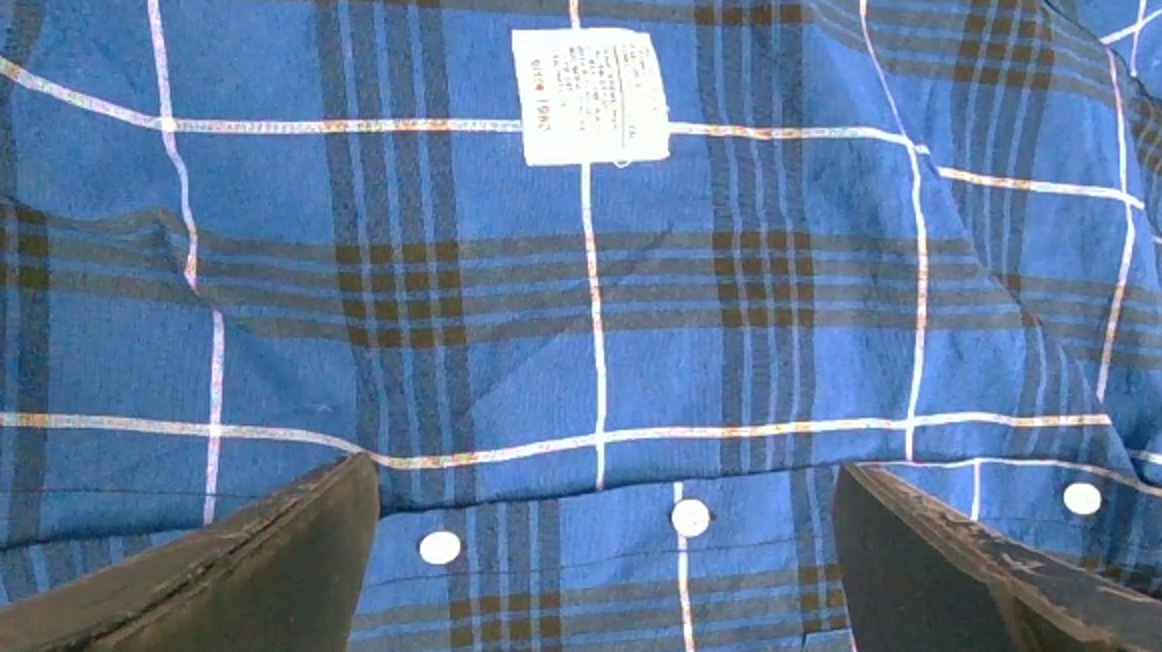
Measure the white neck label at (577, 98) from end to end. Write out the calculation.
Actual size ≈ 5.0 cm
Edges: (520, 100), (664, 95)
Size in the image = √((664 − 520)² + (100 − 95)²) = 144 px
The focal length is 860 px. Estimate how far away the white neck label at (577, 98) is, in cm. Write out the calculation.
Depth = focal length × actual size / size in the image = 860 × 5.0 / 144 = 29.9 cm
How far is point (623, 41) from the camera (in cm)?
28.8
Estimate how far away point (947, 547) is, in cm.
10.2
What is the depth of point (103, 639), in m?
0.074
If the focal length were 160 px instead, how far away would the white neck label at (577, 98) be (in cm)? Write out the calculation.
Depth = focal length × actual size / size in the image = 160 × 5.0 / 144 = 5.6 cm
